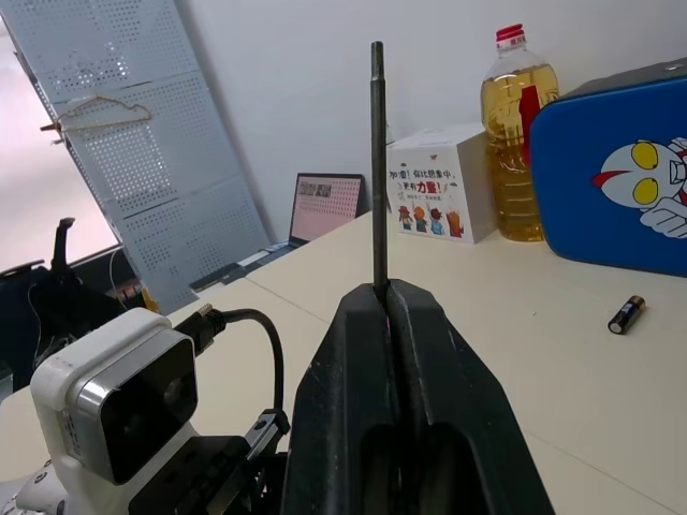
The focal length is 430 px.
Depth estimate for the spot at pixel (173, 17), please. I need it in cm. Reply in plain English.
Seen from the camera, the spot at pixel (173, 17) lies at a depth of 146.8 centimetres.
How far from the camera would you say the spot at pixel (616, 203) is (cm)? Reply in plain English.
From the viewpoint of this photo, the spot at pixel (616, 203) is 44.1 centimetres away.
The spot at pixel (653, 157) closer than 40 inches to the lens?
Yes
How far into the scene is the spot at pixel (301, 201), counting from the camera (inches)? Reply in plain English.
Looking through the camera, the spot at pixel (301, 201) is about 51.4 inches away.
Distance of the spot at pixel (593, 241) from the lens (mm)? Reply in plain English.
The depth of the spot at pixel (593, 241) is 477 millimetres.
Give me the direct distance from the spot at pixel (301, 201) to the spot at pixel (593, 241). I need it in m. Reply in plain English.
The real-world distance between the spot at pixel (301, 201) and the spot at pixel (593, 241) is approximately 0.936 metres.
